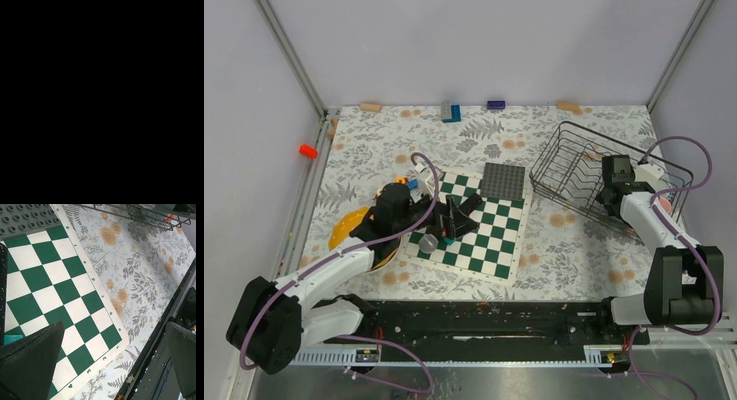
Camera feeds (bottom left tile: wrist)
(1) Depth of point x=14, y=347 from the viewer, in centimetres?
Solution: 9.3 centimetres.
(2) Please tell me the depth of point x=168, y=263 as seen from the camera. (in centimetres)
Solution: 51.7 centimetres.
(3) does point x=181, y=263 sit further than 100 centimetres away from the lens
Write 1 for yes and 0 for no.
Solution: 0
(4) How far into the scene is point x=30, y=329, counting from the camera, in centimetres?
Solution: 26.2 centimetres.
